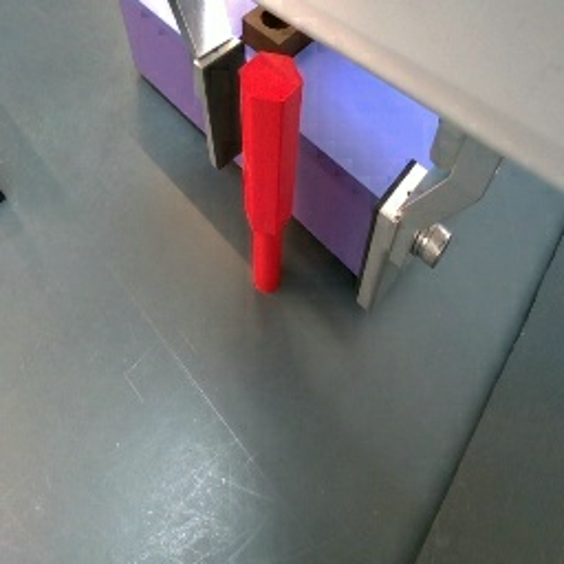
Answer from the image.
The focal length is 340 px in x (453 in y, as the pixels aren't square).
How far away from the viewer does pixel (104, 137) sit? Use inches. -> 9.7 inches.
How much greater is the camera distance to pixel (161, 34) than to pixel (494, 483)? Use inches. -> 3.0 inches.
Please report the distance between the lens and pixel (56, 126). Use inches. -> 9.8 inches.
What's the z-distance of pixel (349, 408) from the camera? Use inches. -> 6.9 inches.
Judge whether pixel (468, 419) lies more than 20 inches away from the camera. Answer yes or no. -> No.
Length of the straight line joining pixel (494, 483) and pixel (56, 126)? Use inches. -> 12.3 inches.
